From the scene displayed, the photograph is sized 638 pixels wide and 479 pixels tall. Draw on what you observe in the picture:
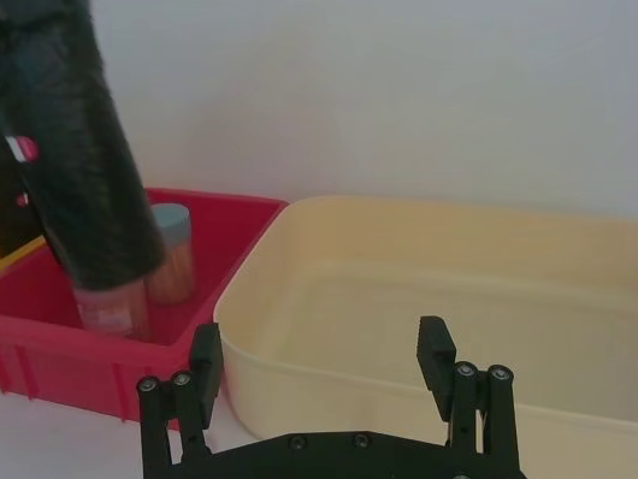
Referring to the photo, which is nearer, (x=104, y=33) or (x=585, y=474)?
(x=585, y=474)

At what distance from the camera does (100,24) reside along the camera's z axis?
49.5cm

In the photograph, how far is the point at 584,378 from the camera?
362mm

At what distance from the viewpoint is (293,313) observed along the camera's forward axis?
42.5 cm

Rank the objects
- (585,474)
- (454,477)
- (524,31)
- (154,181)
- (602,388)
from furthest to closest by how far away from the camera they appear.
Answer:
1. (154,181)
2. (524,31)
3. (602,388)
4. (585,474)
5. (454,477)

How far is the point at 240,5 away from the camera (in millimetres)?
460

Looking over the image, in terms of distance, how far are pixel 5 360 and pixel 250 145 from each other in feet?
1.028

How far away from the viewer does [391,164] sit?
1.646 ft

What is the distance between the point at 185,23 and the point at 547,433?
0.470m

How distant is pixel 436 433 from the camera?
9.86 inches

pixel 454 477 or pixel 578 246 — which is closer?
pixel 454 477

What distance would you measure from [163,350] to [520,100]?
385 millimetres

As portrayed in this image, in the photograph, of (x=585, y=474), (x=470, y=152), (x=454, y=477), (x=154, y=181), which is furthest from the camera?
(x=154, y=181)

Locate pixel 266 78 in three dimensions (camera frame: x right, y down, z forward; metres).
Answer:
(-0.055, -0.167, 0.487)

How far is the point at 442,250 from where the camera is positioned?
473mm

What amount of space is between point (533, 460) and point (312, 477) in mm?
191

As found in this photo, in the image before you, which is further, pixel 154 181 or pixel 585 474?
pixel 154 181

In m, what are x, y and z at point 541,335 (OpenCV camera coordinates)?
(0.186, 0.080, 0.407)

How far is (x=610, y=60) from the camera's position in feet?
1.388

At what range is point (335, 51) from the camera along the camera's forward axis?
1.517ft

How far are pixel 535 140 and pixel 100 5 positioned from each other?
468 millimetres

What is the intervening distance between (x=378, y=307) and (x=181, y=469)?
1.119ft

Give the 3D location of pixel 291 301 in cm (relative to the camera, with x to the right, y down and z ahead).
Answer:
(-2.5, 5.7, 43.9)
